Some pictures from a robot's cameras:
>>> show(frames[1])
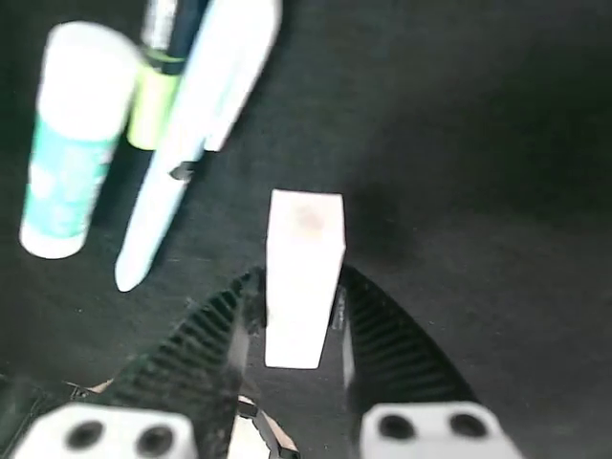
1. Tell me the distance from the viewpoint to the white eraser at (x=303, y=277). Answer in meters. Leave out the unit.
0.111
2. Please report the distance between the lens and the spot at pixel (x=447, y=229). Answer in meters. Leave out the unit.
0.135
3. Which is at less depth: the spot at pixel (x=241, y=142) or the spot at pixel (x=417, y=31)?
spot at pixel (x=417, y=31)
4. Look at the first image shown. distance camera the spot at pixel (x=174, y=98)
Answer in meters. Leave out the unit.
0.113
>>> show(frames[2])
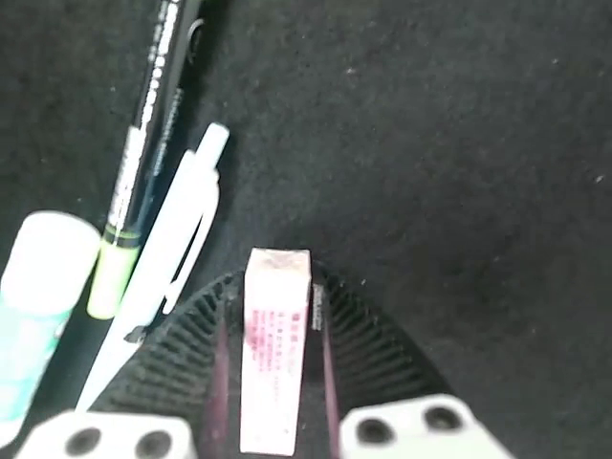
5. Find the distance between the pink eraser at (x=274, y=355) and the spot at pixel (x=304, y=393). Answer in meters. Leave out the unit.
0.032
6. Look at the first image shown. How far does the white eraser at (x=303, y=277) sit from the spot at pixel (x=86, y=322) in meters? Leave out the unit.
0.144
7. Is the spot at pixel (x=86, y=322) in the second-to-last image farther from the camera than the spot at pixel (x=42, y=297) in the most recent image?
Yes.
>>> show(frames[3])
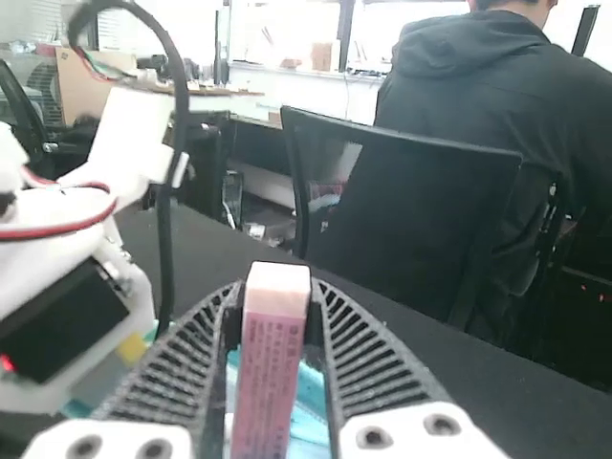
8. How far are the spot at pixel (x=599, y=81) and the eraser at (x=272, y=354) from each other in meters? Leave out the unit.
0.618
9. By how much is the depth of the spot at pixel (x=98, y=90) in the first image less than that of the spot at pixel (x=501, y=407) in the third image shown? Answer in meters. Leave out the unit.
0.244
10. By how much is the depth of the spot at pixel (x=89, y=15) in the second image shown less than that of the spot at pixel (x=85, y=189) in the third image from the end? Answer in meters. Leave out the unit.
0.020
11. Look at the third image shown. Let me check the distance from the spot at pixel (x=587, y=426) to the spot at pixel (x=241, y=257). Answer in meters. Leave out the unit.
0.380
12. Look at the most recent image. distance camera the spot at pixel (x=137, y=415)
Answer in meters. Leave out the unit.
0.078
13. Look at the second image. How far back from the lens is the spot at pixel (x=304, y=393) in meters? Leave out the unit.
0.149
